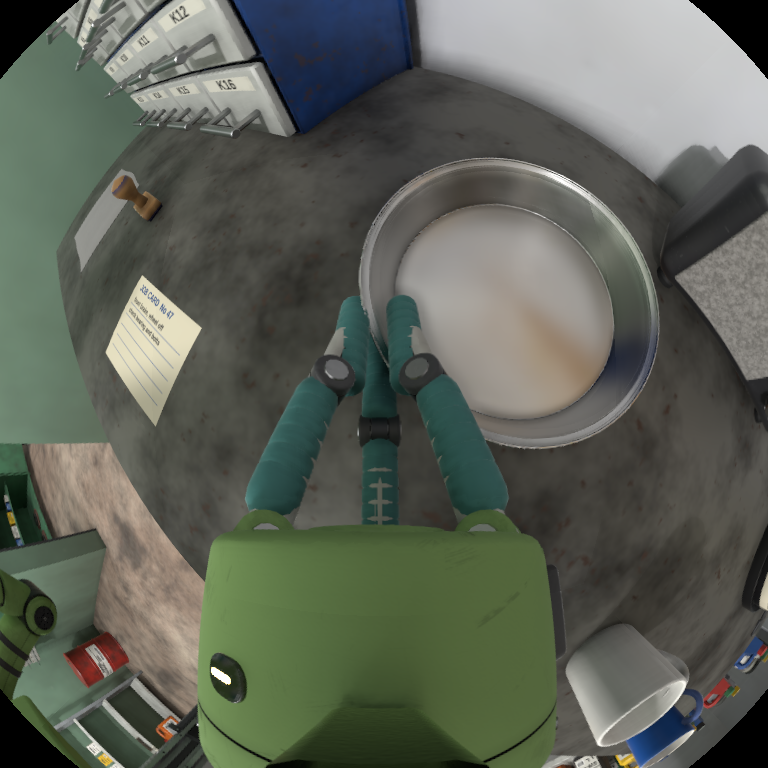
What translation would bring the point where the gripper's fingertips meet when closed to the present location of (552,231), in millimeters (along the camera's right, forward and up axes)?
(103, 12, 68)

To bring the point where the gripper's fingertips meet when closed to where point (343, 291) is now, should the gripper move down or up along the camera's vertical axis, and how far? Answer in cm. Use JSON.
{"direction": "up", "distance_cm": 4.4}

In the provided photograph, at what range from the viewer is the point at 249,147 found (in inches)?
9.70

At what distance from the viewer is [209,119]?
25.1cm

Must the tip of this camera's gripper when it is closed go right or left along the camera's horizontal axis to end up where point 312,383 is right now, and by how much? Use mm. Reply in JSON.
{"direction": "left", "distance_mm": 19}

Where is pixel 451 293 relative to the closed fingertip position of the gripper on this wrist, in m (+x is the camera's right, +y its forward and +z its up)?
(0.037, 0.018, 0.024)

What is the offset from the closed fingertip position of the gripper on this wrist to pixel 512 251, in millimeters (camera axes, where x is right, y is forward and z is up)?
(74, 15, 51)

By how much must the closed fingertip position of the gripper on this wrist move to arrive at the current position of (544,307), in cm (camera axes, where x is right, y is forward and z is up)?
(8.7, 0.9, 1.8)

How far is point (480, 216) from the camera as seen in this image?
14.8 centimetres

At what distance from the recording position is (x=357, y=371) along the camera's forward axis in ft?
0.317

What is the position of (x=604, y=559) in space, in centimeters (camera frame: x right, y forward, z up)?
(17.0, 15.4, -13.5)

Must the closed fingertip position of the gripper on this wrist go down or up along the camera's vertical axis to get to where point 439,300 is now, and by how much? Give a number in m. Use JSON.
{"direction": "up", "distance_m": 0.020}

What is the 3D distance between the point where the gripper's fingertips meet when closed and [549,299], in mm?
94

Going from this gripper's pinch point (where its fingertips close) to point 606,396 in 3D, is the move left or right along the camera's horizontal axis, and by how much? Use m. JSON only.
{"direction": "right", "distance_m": 0.108}

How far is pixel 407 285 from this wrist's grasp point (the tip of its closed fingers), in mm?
39

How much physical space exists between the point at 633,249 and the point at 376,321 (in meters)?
0.143

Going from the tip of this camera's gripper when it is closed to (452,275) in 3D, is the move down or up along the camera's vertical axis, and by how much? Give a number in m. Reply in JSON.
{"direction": "up", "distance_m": 0.035}

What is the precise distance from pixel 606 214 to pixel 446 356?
0.124 m

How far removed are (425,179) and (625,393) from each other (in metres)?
0.142

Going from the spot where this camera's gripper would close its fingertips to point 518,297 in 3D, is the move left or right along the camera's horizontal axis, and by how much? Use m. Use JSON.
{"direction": "right", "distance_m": 0.073}
